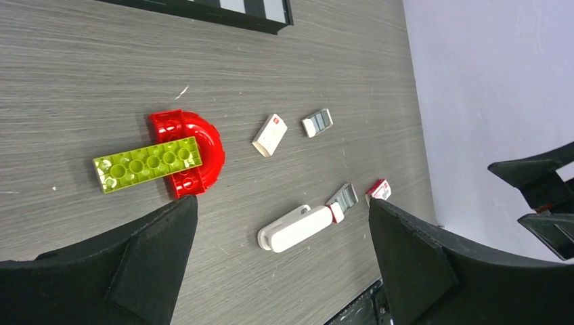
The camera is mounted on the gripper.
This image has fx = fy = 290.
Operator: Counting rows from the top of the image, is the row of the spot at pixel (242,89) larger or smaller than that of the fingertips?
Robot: The row number is smaller for the spot at pixel (242,89).
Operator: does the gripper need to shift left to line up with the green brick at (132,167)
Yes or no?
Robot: yes
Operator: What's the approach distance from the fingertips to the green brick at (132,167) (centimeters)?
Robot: I'd say 9.0 centimeters.
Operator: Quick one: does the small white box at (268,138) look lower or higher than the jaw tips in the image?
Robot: In the image, the small white box at (268,138) appears higher than the jaw tips.
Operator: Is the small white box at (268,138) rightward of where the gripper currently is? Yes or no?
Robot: no
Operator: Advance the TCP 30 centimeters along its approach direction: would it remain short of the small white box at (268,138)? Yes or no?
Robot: no
